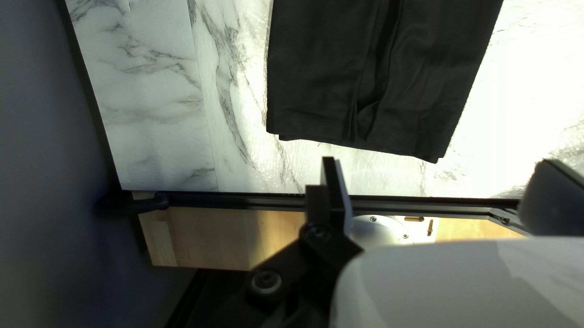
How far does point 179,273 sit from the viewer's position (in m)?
0.779

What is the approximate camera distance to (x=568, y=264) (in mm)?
76

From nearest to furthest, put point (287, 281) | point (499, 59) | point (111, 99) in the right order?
point (287, 281) → point (499, 59) → point (111, 99)

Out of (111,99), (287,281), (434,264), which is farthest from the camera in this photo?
(111,99)

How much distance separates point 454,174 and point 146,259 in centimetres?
56.1

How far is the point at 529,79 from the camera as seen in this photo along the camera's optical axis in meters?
0.382

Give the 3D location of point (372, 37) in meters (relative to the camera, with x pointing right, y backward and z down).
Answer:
(0.088, -0.375, -0.153)

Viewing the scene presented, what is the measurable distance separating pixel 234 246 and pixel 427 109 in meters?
0.363

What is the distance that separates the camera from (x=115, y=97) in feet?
1.498

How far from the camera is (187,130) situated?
0.466 metres

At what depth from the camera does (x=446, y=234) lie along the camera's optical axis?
1.601 ft

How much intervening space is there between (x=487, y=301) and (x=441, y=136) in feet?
1.229

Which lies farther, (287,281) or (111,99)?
(111,99)

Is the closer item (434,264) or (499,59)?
(434,264)

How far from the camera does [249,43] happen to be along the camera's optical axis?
0.404 meters

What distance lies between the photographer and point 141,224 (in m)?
0.564

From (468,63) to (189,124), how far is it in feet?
1.161

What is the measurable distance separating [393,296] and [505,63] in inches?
16.00

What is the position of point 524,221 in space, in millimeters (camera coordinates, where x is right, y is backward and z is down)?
(101, -146, 21)

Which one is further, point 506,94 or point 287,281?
point 506,94

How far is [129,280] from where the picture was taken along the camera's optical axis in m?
0.598

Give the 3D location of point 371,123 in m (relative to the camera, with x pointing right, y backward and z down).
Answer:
(0.096, -0.414, -0.062)

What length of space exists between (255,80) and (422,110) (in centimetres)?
20.8
